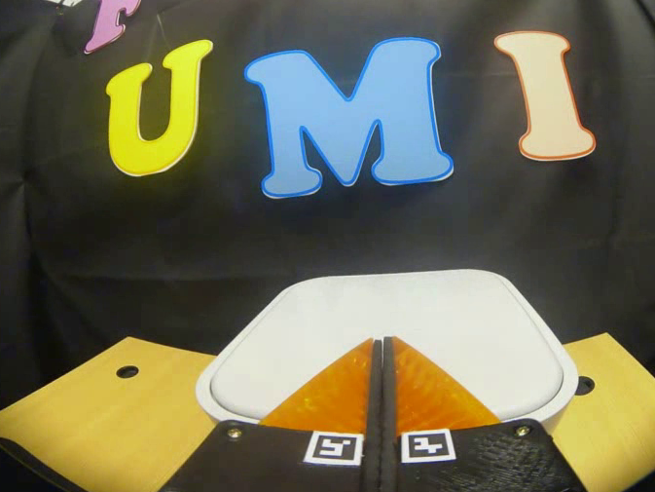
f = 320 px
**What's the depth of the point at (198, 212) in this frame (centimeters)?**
57.1 centimeters

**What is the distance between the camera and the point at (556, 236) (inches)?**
18.2 inches

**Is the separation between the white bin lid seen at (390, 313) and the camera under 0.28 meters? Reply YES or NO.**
YES

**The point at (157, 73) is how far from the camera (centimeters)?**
48.5 centimeters

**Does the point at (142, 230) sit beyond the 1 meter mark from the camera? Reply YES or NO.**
NO

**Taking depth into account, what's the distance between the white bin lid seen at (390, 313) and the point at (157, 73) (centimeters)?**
67.1 centimeters

